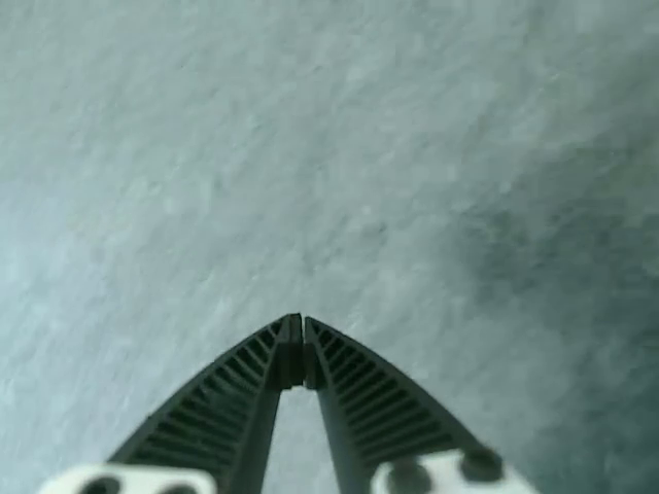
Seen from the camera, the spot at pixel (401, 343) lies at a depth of 23.1 cm.
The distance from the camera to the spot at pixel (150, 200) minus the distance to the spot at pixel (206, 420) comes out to 23.3 cm.
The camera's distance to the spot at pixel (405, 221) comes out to 24.3 cm.
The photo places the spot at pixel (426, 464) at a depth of 7.6 cm.
